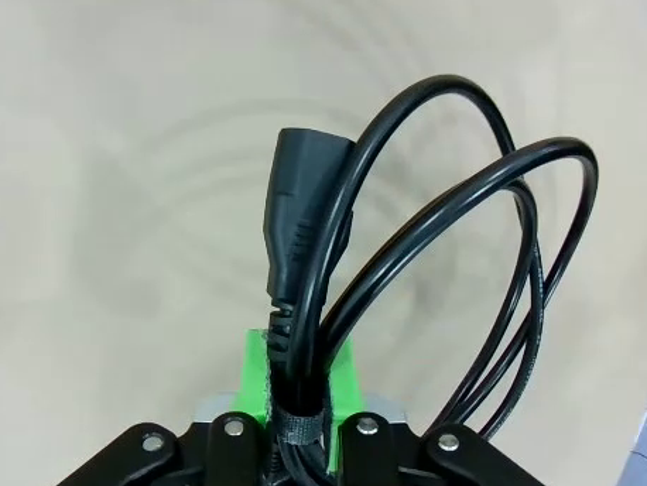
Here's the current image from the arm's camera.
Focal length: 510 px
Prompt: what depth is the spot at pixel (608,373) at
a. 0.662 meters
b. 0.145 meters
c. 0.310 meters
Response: c

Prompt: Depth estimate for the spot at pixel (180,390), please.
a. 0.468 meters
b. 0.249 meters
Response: b

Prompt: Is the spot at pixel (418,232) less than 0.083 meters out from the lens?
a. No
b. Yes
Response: a

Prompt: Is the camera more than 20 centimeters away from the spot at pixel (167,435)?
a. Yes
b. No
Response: b

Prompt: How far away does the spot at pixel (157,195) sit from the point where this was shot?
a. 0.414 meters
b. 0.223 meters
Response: b

